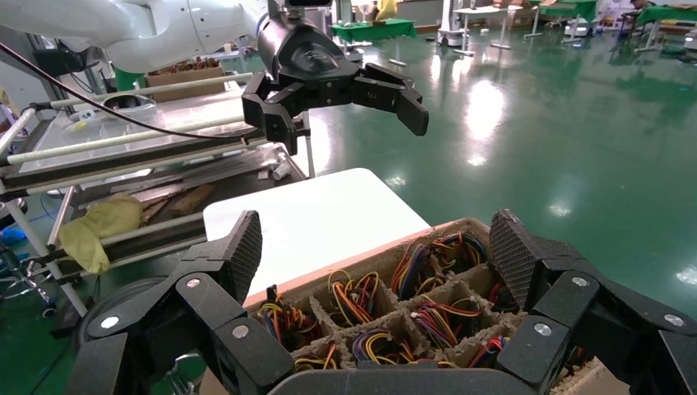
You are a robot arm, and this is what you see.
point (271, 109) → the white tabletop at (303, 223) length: 76.2 cm
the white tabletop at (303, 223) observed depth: 101.7 cm
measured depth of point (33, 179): 116.5 cm
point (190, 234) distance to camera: 152.1 cm
